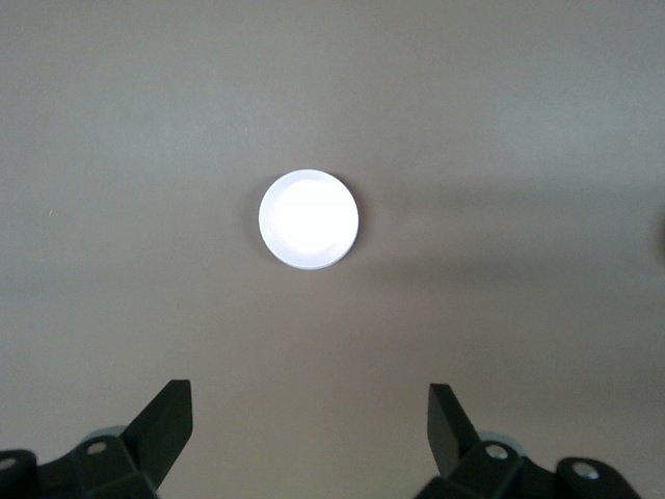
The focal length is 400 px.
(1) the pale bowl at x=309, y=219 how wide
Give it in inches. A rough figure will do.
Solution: Approx. 5 in.
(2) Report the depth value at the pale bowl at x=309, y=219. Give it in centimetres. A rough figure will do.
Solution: Approx. 52 cm.
